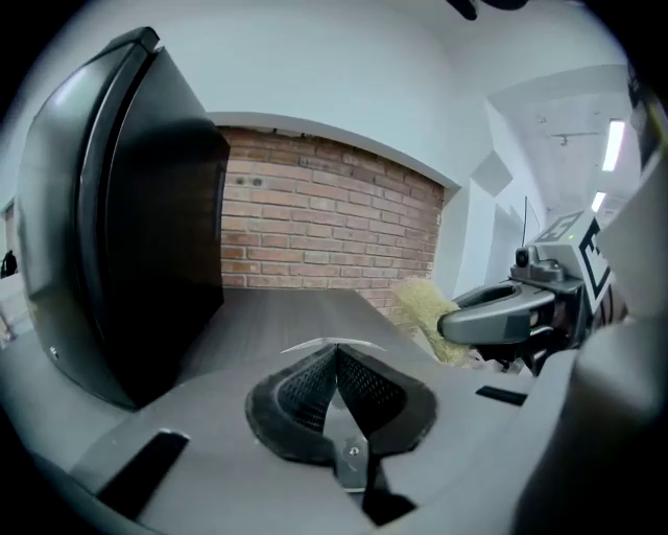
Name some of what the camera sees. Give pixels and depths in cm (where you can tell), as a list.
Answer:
- scrubber (426,312): 12.3 cm
- glass pot lid (309,346)

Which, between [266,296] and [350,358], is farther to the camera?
[266,296]

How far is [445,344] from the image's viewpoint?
117 millimetres

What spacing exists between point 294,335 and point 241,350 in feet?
0.44

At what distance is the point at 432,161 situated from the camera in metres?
0.64

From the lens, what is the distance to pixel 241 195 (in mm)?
555

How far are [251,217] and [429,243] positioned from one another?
39.47 inches

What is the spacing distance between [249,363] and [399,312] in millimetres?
905

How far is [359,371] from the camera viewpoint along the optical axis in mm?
77

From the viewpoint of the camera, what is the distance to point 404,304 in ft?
0.43

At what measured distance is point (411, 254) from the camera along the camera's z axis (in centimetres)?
87.8

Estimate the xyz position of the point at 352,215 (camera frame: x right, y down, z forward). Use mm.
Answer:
(81, -237, 718)

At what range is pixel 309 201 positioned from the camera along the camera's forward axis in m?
0.65

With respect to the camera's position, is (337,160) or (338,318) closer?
(338,318)

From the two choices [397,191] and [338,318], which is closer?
[338,318]

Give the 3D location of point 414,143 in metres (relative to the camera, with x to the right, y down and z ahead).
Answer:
(0.380, -0.584, 0.591)

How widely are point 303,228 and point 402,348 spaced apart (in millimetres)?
574

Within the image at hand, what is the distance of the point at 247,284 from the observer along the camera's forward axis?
0.63m
